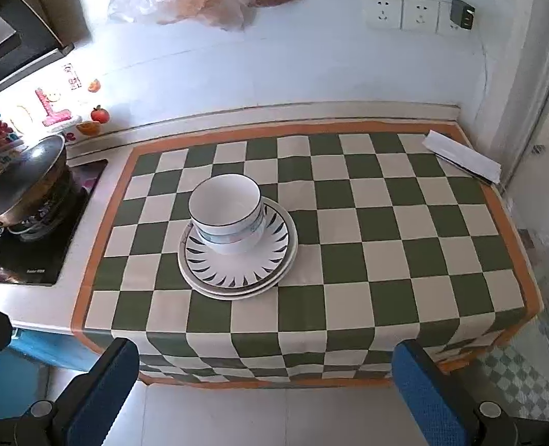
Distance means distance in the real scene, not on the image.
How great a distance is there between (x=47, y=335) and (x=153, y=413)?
732 millimetres

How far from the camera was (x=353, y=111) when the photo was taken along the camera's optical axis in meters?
0.770

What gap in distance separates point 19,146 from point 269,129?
2.788ft

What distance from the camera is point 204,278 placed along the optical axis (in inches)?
19.89

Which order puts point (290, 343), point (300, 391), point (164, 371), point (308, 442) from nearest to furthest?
point (290, 343) → point (164, 371) → point (308, 442) → point (300, 391)

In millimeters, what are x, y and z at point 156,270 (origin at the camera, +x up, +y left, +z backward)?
(-85, 219, -563)

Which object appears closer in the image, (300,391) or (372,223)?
(372,223)

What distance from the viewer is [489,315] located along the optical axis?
43.7cm

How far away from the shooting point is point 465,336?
46.9 cm

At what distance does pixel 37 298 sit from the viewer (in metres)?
0.553

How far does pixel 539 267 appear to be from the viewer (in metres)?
0.556

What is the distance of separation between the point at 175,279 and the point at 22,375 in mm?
1160

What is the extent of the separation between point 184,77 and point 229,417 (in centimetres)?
113.7

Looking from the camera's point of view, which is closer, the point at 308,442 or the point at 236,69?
the point at 236,69

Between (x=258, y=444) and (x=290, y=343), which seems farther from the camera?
(x=258, y=444)

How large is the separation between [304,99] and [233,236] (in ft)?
1.506

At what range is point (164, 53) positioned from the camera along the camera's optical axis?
64.8 cm

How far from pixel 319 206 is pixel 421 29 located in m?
0.482

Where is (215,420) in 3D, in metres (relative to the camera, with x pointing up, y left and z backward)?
(-0.742, 0.221, -1.039)

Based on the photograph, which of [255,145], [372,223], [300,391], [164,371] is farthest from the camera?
[300,391]

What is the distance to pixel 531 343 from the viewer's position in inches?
30.84

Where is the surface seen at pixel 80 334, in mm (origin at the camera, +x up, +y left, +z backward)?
(-205, 372, -504)

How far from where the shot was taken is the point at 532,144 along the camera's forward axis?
545 millimetres
